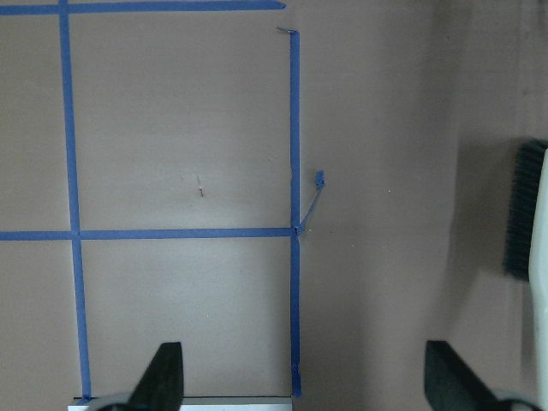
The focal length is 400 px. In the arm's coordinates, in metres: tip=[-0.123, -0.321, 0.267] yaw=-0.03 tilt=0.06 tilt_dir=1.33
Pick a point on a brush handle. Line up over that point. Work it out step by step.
Brush handle: pixel (537, 278)
Going straight down, the gripper lands at: (286, 245)
Gap right in the picture ≈ 0.242 m
Gap up in the picture ≈ -0.031 m
Picture right, in the arm's axes = (cos(yaw), sin(yaw)) = (cos(-0.03), sin(-0.03)) = (1.000, -0.030)
Picture up, in the arm's axes = (-sin(yaw), cos(yaw)) = (0.030, 1.000)
Move = gap right · picture right + gap up · picture up = 0.242 · (1.000, -0.030) + (-0.031) · (0.030, 1.000) = (0.241, -0.038) m
New position = tip + move = (-0.123, -0.321) + (0.241, -0.038) = (0.118, -0.359) m
Length of the move = √(0.241² + (-0.038)²) = 0.244 m
Lined up before moving (within 0.02 m)? 0.244 ≥ 0.02, so no
